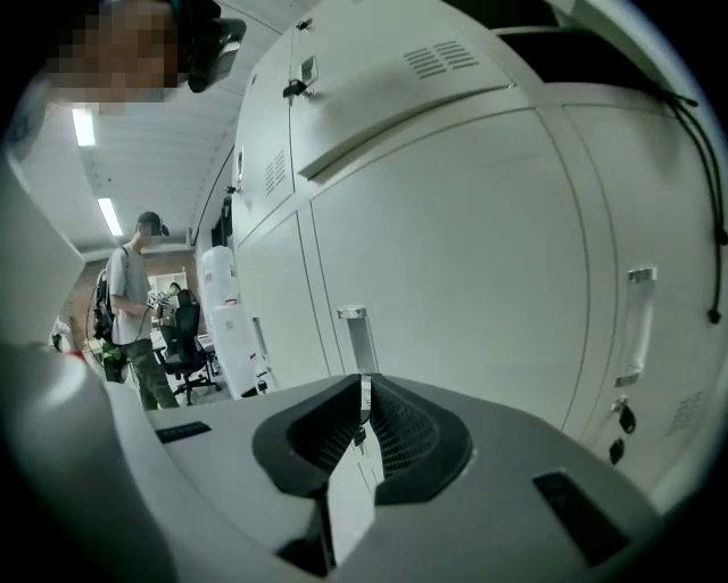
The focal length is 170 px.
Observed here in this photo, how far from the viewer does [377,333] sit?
18.1 centimetres

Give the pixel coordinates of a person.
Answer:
(137, 306)

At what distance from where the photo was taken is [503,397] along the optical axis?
0.384 ft

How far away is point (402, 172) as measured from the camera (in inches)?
5.43

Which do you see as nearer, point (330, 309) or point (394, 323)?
point (394, 323)

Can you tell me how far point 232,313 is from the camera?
3.647 feet

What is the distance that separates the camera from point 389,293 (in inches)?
6.52

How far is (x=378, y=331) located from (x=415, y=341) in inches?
1.61

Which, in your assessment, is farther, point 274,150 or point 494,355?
point 274,150

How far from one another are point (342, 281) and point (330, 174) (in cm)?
13.1

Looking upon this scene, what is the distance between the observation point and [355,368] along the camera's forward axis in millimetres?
207

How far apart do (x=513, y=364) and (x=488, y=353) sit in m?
0.03

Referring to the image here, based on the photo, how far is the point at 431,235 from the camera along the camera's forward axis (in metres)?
0.14

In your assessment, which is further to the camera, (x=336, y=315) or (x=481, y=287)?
(x=336, y=315)

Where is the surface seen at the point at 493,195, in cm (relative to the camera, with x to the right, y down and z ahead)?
(9.7, -7.4, 10.3)

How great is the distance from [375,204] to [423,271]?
3.16 inches

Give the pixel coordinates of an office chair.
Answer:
[183, 341]

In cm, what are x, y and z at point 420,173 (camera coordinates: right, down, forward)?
(4.8, -10.4, 12.9)

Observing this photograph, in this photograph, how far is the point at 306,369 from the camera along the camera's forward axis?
0.27 metres
